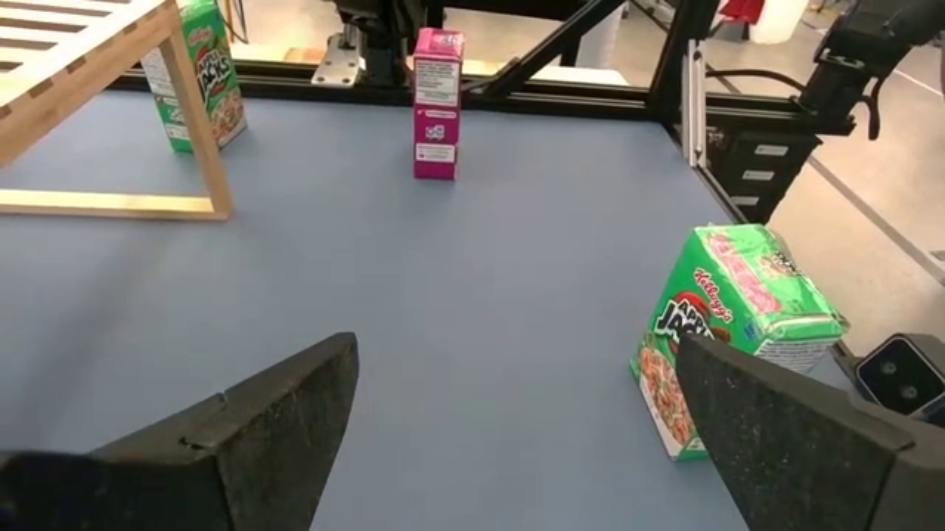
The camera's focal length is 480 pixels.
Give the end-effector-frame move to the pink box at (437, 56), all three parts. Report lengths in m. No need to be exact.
0.04 left, 0.09 up, 0.34 forward

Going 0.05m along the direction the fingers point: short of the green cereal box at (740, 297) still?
yes

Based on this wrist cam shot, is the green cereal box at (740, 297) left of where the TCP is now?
no

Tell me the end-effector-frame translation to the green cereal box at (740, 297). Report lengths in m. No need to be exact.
0.11 right, 0.03 down, 0.10 forward

